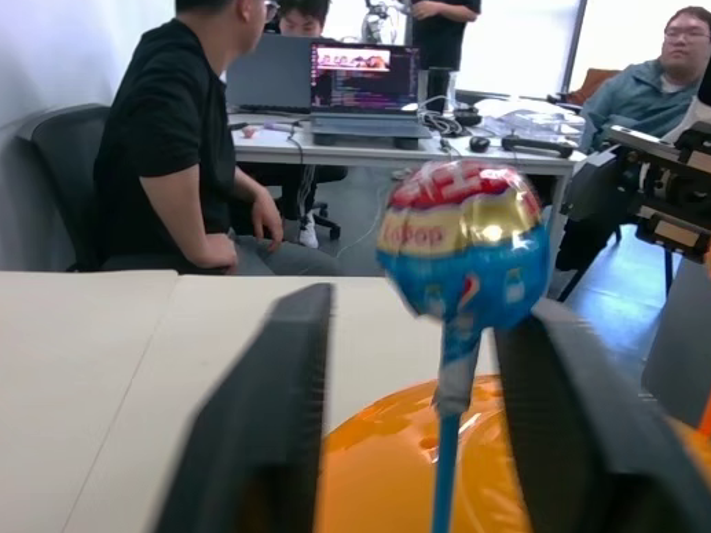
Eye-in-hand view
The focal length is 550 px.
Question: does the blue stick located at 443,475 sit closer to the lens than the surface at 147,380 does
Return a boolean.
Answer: true

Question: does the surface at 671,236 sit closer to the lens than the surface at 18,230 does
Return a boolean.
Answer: true

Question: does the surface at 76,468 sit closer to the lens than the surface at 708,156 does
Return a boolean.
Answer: false

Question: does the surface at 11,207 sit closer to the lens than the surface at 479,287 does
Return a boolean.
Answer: false

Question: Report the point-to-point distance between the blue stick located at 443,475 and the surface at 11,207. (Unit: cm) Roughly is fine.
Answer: 104 cm

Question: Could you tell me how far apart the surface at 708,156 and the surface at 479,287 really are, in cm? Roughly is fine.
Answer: 23 cm

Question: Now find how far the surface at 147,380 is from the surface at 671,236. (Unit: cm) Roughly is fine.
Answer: 45 cm

